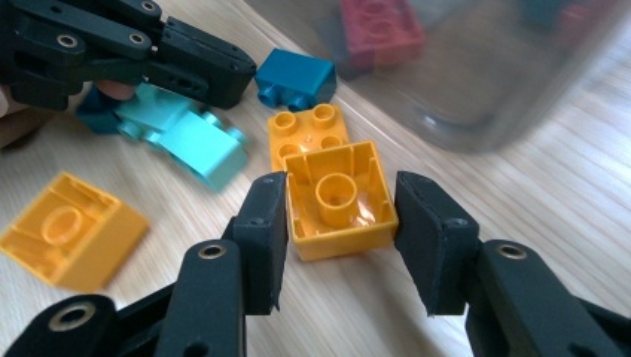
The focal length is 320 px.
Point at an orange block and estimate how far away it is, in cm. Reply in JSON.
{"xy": [73, 235], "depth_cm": 10.7}
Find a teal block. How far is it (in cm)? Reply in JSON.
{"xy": [204, 148], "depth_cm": 12.7}
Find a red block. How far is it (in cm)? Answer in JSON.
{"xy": [381, 26], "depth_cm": 15.9}
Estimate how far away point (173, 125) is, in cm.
13.5
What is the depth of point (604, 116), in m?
0.13
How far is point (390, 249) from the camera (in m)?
0.11
